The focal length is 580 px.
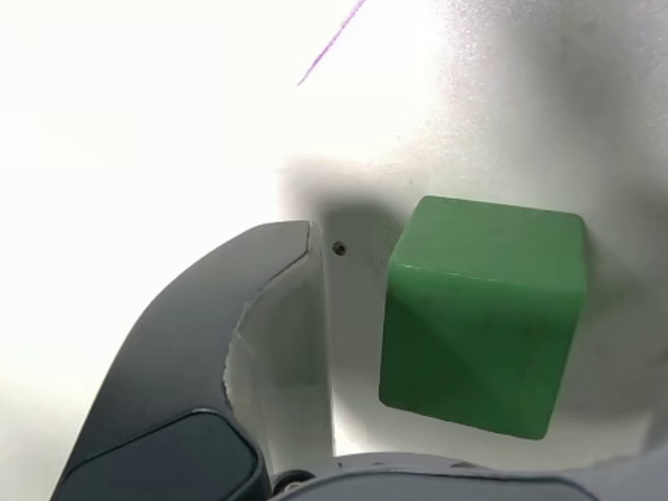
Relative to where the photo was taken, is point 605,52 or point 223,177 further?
point 223,177

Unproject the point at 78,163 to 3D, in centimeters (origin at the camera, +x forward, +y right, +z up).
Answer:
(18.8, -8.5, 2.9)

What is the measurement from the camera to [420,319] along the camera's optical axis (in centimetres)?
12.5

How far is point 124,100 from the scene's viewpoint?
17.2 cm

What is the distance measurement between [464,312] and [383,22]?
0.071 m

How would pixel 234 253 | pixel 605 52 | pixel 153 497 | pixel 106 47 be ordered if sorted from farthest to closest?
pixel 106 47 > pixel 605 52 > pixel 234 253 > pixel 153 497

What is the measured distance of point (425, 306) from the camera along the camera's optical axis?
12.4 cm

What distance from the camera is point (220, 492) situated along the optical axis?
6.3 cm

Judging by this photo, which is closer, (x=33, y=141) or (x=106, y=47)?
(x=106, y=47)

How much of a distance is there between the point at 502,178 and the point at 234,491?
0.358 ft

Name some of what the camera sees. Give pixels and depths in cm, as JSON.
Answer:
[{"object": "green cube", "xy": [483, 315], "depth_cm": 12.0}]

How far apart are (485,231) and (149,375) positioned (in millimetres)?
86

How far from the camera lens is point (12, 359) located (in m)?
0.249

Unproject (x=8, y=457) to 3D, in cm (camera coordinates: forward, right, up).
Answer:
(29.0, -17.3, -11.0)

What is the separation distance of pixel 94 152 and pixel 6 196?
0.161 ft

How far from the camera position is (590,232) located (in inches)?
5.73

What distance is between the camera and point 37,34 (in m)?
0.172

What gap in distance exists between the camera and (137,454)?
0.225ft
